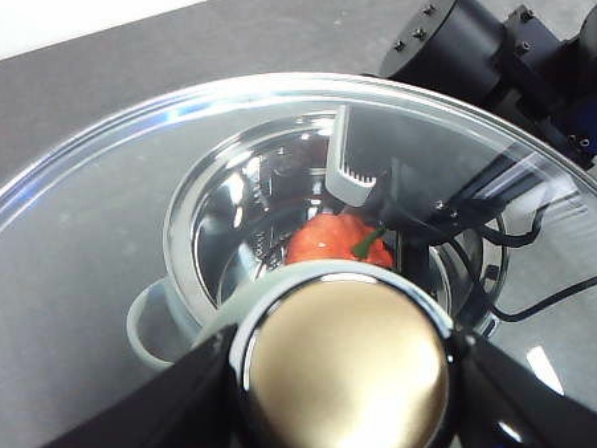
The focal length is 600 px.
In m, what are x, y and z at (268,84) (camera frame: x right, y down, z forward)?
(-0.010, -0.048, 0.207)

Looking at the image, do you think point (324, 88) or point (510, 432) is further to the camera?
point (324, 88)

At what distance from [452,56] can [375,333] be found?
0.777ft

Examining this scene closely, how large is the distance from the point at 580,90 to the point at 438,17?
0.084 metres

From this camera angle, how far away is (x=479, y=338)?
0.382 ft

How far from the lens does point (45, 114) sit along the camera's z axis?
0.708m

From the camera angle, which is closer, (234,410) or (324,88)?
(234,410)

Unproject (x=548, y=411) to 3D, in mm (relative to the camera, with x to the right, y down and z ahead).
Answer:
(37, 28, 88)

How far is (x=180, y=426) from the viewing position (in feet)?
0.301

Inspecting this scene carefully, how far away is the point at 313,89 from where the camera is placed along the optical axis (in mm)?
211

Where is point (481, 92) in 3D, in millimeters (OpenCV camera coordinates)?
(99, -72, 320)

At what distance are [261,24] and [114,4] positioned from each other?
7.28 inches

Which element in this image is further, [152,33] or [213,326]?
[152,33]

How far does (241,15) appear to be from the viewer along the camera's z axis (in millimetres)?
831

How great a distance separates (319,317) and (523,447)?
41 millimetres

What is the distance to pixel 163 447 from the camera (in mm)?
86

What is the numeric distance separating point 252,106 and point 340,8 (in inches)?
27.08

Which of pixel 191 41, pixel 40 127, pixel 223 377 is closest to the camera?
pixel 223 377

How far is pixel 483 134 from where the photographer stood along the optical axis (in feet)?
0.694

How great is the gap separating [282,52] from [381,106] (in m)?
0.593

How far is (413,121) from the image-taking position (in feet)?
0.712

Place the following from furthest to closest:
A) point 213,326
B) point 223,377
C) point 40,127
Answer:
point 40,127 > point 213,326 > point 223,377

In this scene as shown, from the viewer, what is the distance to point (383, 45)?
2.581 feet
